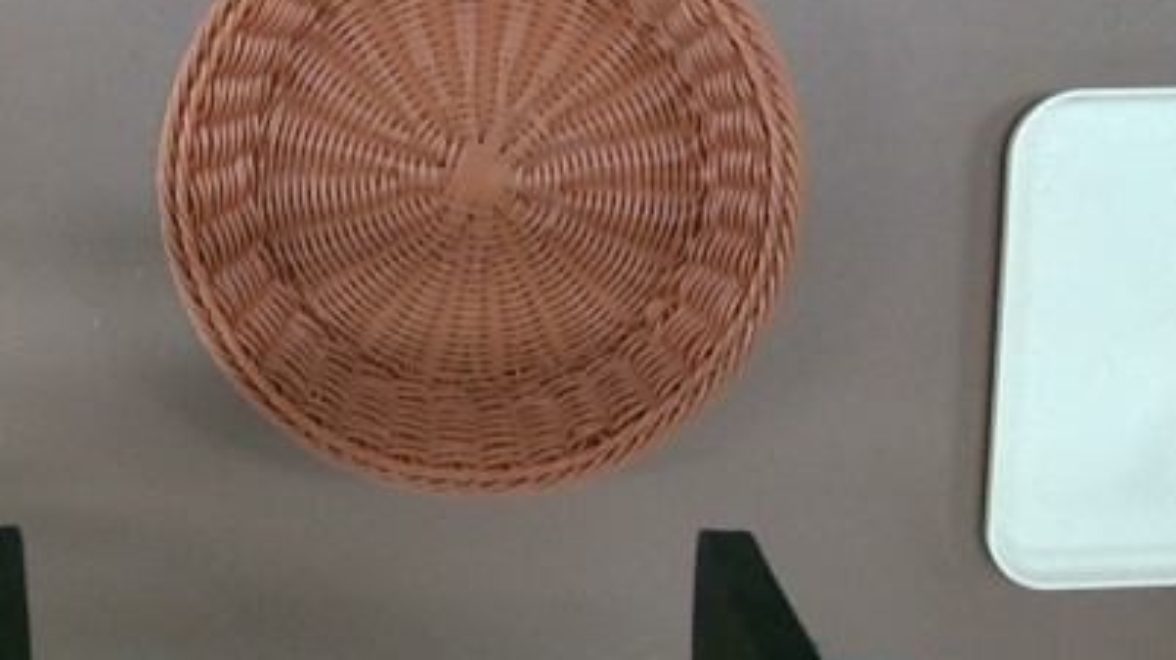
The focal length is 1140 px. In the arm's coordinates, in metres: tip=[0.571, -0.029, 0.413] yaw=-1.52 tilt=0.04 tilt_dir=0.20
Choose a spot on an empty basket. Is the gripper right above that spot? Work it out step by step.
Empty basket: pixel (479, 174)
Going straight down, the gripper lands at: (429, 183)
Offset right in the image ≈ 0.024 m
Offset up in the image ≈ 0.004 m
Image right, in the arm's axes = (cos(yaw), sin(yaw)) = (cos(-1.52), sin(-1.52)) = (0.051, -0.999)
Image up, in the arm's axes = (-sin(yaw), cos(yaw)) = (0.999, 0.051)
Move = offset right × image right + offset up × image up = 0.024 × (0.051, -0.999) + 0.004 × (0.999, 0.051) = (0.005, -0.024) m
New position = tip + move = (0.571, -0.029) + (0.005, -0.024) = (0.576, -0.053) m
Length of the move = √(0.005² + (-0.024)²) = 0.025 m
Lined up (within 0.02 m)? 0.025 ≥ 0.02, so no
